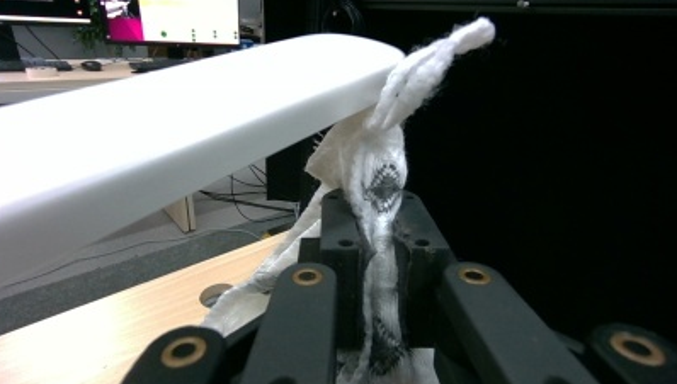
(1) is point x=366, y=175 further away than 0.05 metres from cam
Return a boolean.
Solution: true
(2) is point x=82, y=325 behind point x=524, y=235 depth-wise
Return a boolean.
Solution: false
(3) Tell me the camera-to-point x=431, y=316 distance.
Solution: about 0.081 metres
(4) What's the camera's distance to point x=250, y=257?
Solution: about 0.576 metres
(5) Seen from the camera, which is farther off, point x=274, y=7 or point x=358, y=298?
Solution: point x=274, y=7
